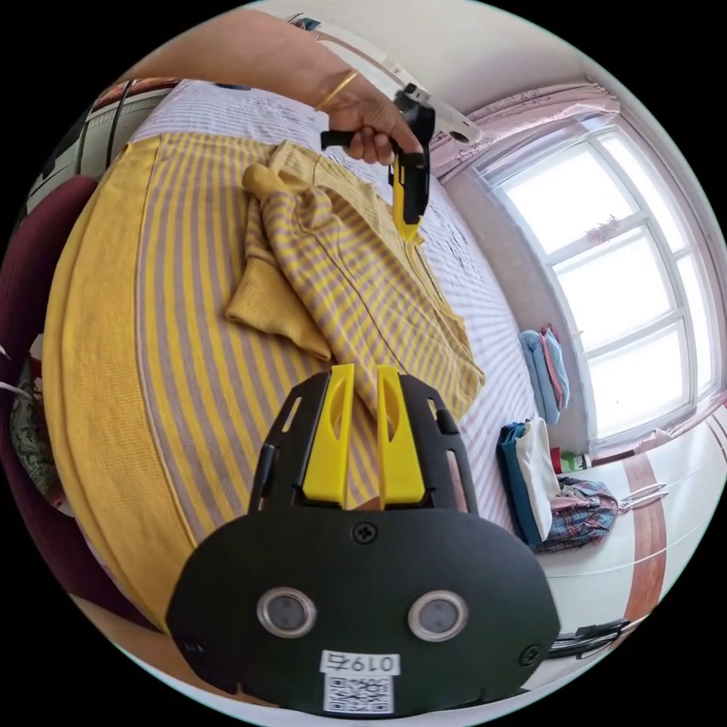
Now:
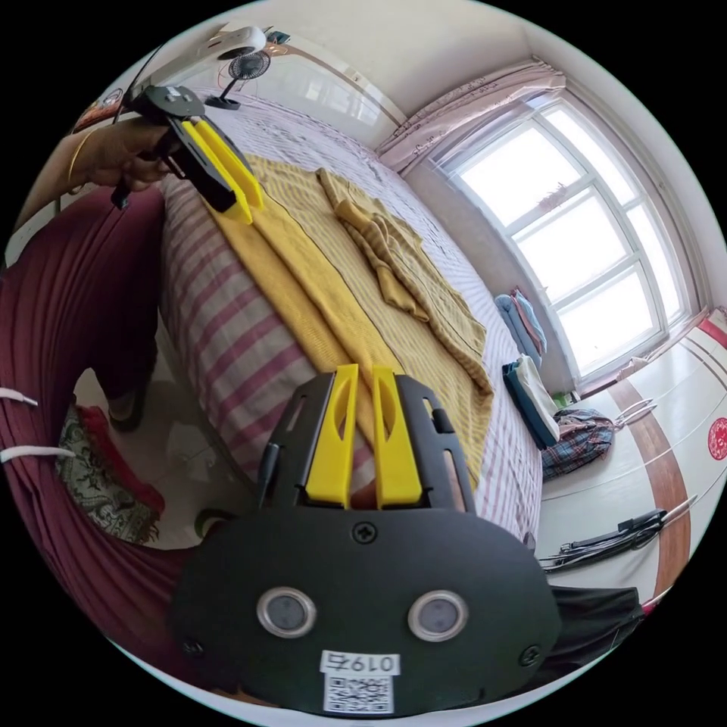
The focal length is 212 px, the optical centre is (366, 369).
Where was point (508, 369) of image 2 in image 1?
[507, 437]
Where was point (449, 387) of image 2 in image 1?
hidden
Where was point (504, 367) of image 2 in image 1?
[504, 431]
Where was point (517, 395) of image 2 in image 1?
[509, 474]
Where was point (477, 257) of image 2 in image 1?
[510, 283]
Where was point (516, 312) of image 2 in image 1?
[542, 354]
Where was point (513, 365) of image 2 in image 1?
[517, 430]
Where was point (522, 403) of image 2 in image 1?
[512, 485]
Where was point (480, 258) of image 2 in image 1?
[513, 285]
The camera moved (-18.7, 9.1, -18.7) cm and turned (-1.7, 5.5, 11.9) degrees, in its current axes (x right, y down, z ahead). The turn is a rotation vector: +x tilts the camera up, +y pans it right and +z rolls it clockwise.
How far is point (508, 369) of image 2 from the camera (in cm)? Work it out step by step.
Same point in image 1: (507, 437)
Lens distortion: too large to triangulate
Depth by eye ≈ 75.3 cm
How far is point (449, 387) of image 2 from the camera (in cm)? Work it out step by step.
Same point in image 1: hidden, so can't triangulate
Depth by eye ≈ 36.1 cm
